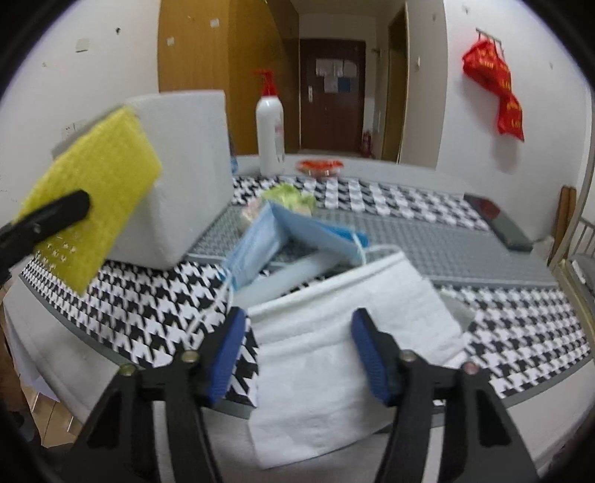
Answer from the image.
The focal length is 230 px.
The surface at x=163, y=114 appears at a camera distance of 14 cm.
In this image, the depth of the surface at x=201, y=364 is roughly 7 cm.
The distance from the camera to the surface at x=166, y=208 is 17 cm.
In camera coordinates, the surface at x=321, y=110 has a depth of 314 cm.
